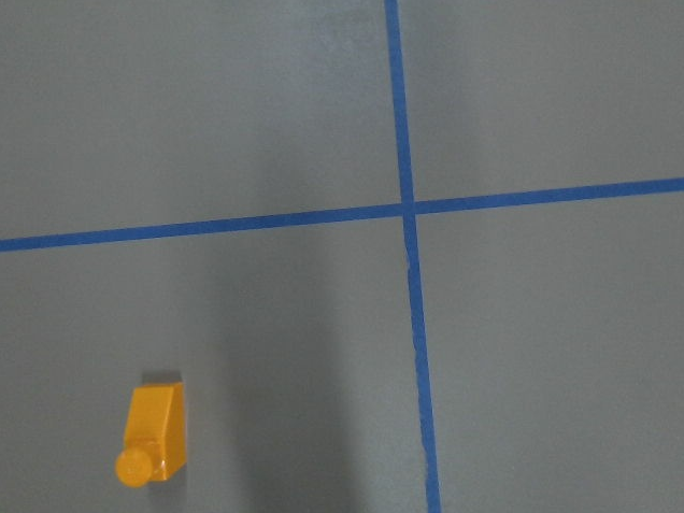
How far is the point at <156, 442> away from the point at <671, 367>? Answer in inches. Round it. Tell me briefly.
Approximately 15in.
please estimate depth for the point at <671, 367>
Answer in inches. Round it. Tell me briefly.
About 14in.
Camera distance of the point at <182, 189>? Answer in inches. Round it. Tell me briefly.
About 16in.
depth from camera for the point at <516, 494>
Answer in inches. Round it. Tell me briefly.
Around 15in.
